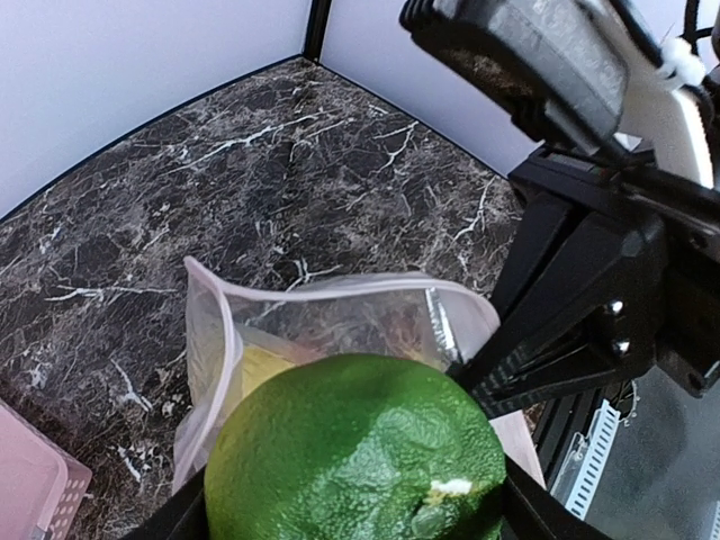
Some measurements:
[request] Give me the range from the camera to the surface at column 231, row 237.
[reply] 455 millimetres
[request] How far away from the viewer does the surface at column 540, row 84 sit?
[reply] 68 millimetres
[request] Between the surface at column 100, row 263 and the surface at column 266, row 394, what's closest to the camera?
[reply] the surface at column 266, row 394
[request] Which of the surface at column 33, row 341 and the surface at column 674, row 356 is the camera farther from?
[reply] the surface at column 33, row 341
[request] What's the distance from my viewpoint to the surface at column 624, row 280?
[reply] 87 millimetres
